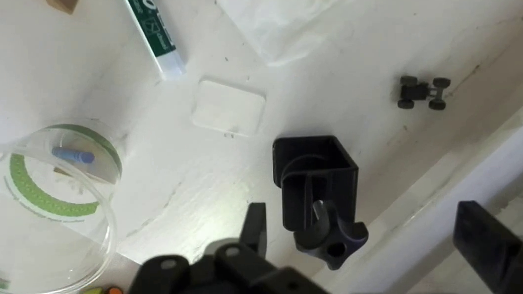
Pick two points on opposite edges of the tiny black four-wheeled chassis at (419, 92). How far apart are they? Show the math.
True span ≈ 3.4 cm
Edges: (399, 92), (442, 94)
Apparent span = sqrt((442 - 399)^2 + (94 - 92)^2) = 43 px
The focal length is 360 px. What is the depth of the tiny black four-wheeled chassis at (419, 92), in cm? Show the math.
Depth = focal length * true span / apparent span = 360 * 3.4 / 43 = 28.5 cm
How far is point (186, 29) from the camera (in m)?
0.254
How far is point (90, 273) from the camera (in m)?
0.203
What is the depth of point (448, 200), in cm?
26.6
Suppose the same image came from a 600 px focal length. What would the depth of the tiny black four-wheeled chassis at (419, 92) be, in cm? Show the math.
Depth = focal length * true span / apparent span = 600 * 3.4 / 43 = 47.4 cm
